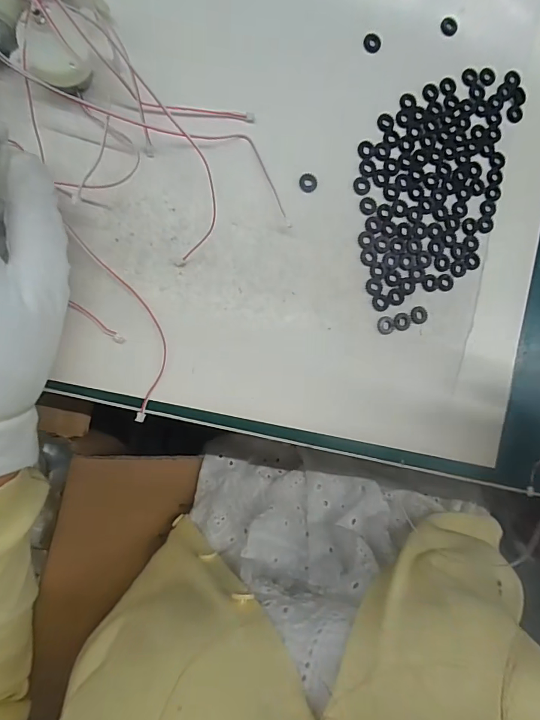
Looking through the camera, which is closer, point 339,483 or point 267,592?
point 267,592

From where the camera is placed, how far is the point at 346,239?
0.830 feet

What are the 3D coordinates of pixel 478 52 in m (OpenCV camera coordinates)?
(0.131, -0.194, 0.265)

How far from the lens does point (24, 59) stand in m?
0.198

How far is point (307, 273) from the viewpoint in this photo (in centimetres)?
24.8

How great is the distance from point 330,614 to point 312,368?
0.427ft

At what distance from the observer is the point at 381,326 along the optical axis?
0.253 m

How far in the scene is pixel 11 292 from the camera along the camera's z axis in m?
0.179

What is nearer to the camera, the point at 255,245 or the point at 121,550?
the point at 255,245

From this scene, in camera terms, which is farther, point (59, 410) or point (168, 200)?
point (59, 410)

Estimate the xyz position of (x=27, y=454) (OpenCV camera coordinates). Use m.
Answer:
(-0.116, 0.045, 0.201)

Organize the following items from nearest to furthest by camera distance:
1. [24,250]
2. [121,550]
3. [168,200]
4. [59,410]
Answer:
[24,250], [168,200], [59,410], [121,550]

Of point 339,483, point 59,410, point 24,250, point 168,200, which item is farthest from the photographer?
point 339,483

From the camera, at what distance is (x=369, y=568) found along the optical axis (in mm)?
256

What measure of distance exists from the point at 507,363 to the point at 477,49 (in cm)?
19.9

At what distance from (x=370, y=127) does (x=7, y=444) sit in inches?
10.24

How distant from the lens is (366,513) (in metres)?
0.329

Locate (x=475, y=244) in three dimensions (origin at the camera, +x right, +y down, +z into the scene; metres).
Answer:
(0.130, -0.073, 0.265)

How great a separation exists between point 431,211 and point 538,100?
10.7cm

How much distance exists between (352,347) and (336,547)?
16.7 centimetres

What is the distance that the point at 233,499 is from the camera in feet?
1.165

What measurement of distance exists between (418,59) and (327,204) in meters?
0.109

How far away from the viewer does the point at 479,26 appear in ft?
0.872
